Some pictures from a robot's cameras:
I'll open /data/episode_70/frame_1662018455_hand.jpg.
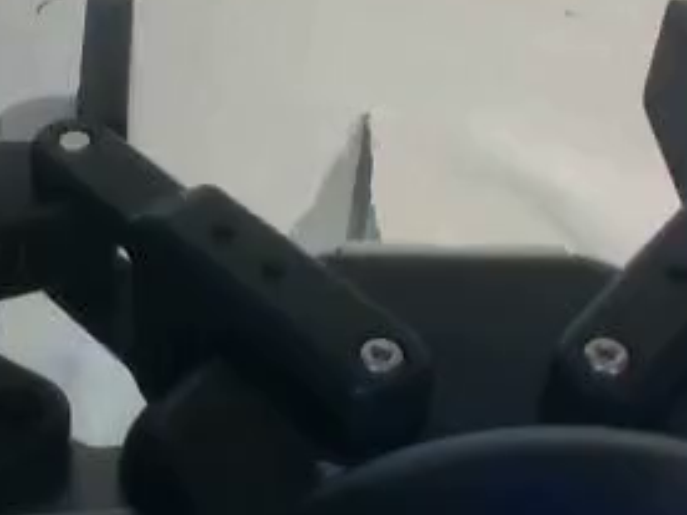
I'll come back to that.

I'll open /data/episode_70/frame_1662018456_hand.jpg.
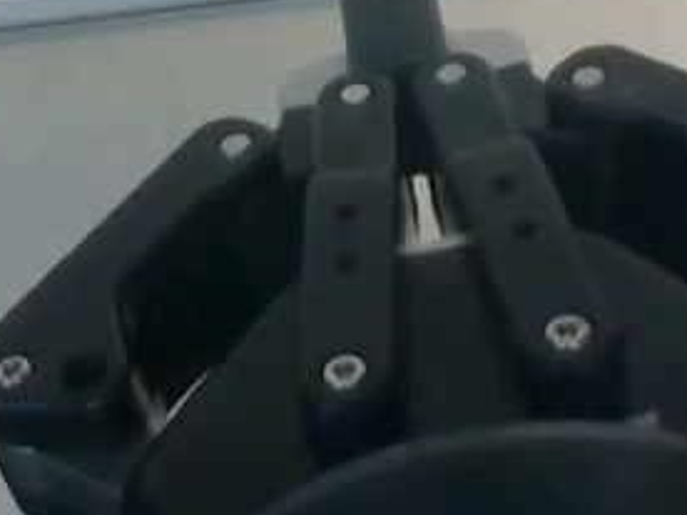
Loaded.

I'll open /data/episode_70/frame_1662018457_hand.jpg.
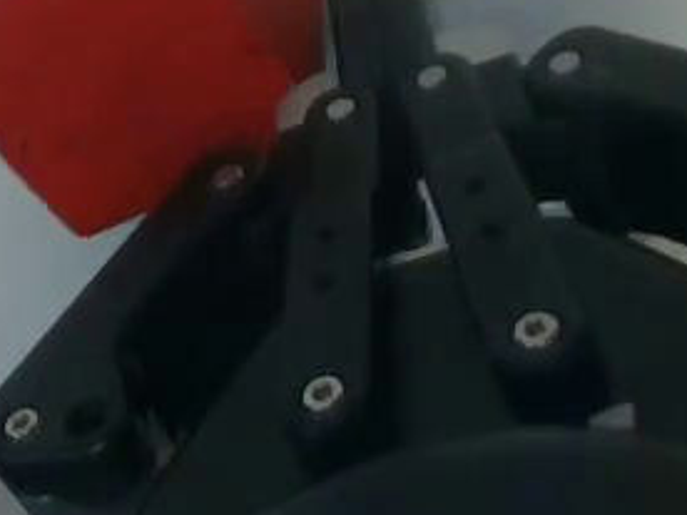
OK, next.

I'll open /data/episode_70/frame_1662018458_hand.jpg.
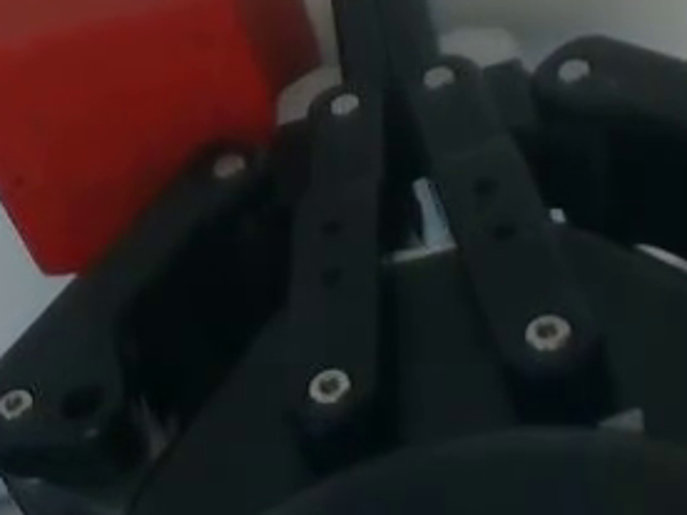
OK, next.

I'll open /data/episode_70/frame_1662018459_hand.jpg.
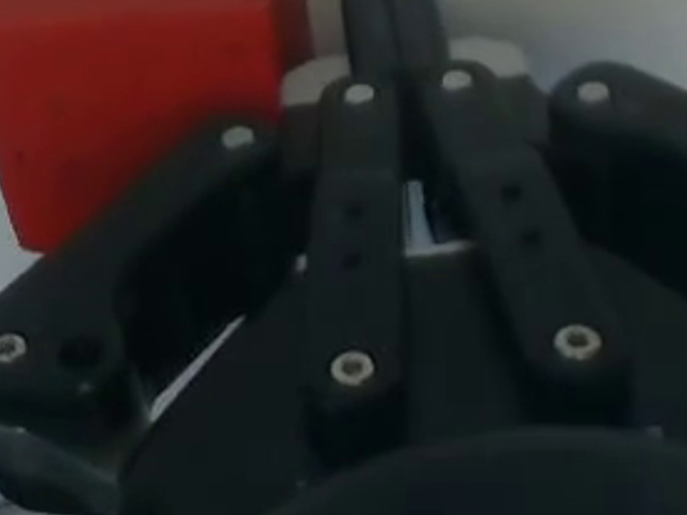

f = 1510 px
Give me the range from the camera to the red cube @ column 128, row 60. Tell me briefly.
Its depth is about 226 millimeters.
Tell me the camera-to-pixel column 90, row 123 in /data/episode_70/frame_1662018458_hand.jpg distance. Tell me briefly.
231 millimeters from the camera.
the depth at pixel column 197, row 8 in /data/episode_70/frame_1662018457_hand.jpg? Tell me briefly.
Close to 225 millimeters.
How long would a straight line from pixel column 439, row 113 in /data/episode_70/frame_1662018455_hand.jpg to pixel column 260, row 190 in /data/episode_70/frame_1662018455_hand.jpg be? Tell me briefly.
~97 millimeters
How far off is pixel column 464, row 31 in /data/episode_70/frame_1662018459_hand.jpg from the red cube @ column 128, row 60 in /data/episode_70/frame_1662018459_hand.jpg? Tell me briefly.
Roughly 81 millimeters in a straight line.
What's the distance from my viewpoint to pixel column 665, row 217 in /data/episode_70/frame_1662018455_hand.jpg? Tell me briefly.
Around 756 millimeters.
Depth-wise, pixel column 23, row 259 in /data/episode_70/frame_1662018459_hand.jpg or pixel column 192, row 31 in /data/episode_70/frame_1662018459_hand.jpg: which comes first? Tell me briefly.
Pixel column 192, row 31 in /data/episode_70/frame_1662018459_hand.jpg is closer to the camera.
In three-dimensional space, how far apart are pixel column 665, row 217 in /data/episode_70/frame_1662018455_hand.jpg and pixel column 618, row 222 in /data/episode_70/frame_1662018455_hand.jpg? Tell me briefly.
Roughly 22 millimeters in a straight line.
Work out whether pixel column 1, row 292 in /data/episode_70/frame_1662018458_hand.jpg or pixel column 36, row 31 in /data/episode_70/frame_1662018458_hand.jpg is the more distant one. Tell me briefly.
The farther one is pixel column 1, row 292 in /data/episode_70/frame_1662018458_hand.jpg.
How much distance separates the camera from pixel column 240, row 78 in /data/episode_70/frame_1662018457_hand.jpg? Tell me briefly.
Looks like 234 millimeters.
